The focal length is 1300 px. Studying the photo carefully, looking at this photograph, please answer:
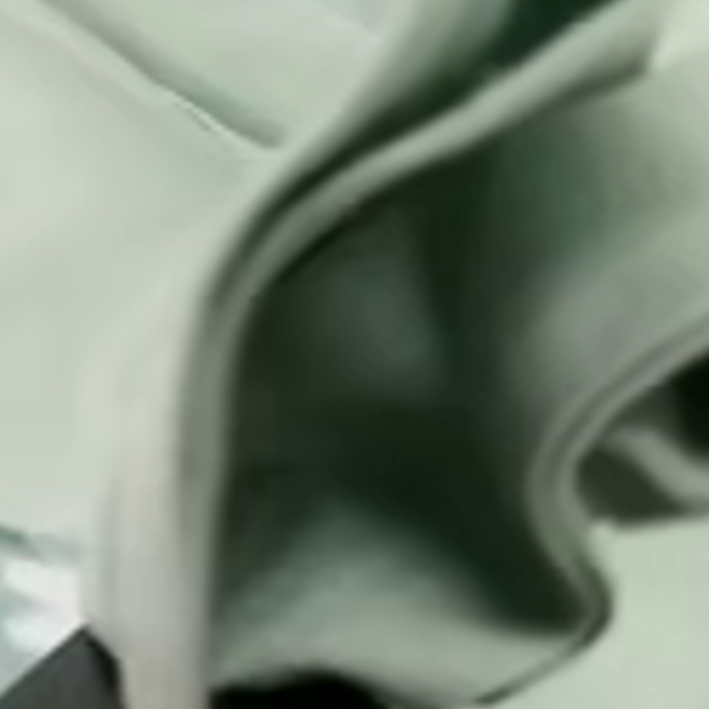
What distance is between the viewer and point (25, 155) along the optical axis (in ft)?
1.465

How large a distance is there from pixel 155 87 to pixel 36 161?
51 millimetres

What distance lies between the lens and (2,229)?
0.451m

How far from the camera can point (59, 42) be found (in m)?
0.439

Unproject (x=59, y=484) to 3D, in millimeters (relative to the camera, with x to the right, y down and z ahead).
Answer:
(-104, 46, 451)

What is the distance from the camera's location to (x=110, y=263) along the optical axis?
0.442 metres

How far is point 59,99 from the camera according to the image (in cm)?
44.1

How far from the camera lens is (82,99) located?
0.439 meters

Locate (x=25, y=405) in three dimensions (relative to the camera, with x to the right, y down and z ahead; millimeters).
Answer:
(-116, 18, 452)

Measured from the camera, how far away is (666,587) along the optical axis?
409 millimetres

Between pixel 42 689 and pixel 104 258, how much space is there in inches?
12.14

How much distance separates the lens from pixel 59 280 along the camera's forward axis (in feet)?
1.464

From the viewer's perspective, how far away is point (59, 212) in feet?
1.460

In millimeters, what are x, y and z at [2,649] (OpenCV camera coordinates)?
(-128, 108, 463)
